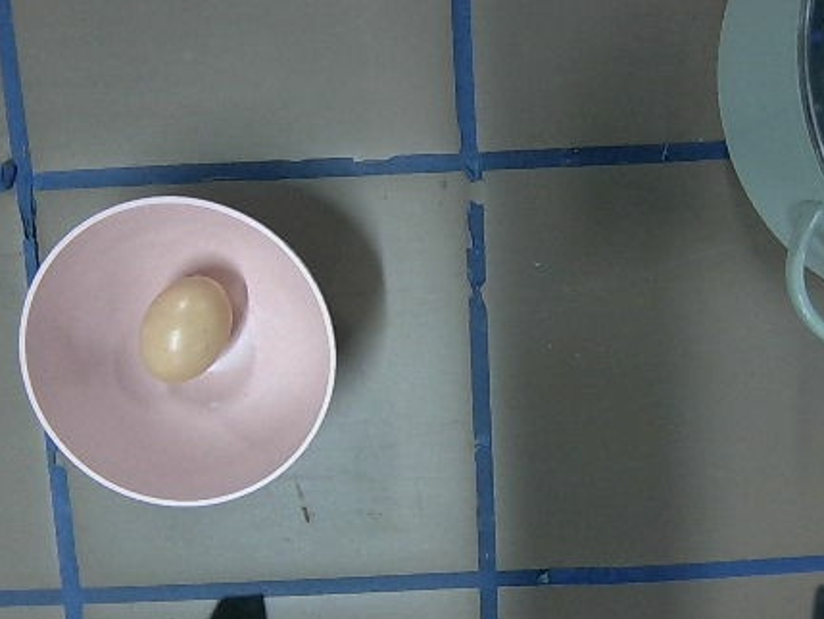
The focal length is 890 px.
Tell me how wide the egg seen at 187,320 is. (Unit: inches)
2.1
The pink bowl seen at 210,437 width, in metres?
0.148
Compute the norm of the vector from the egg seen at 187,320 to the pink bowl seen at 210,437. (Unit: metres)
0.068
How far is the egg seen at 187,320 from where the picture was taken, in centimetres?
44.7
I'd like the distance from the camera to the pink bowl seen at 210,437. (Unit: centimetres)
47.2
